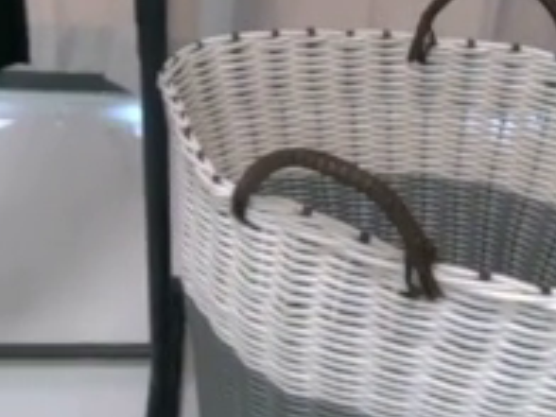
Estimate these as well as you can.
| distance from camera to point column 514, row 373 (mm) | 581 |
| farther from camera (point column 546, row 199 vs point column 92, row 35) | point column 92, row 35 |
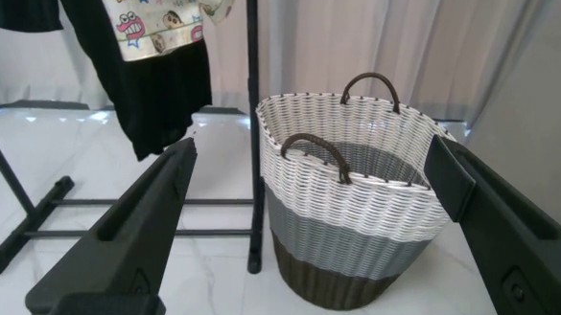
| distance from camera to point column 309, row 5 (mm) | 1392 |
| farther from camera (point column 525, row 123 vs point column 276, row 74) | point column 276, row 74 |
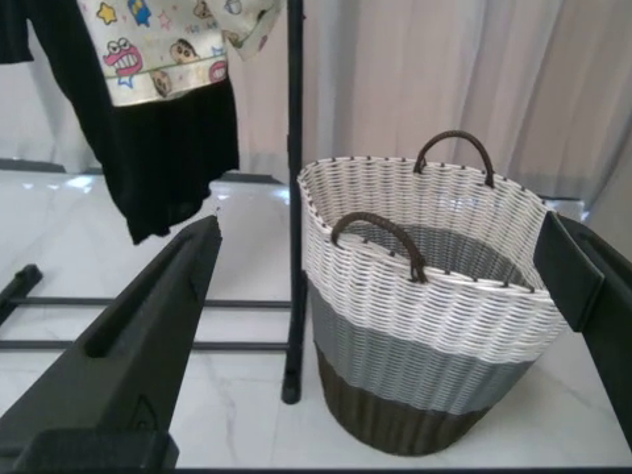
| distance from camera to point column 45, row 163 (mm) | 1703 |
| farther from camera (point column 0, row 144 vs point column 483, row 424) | point column 0, row 144 |
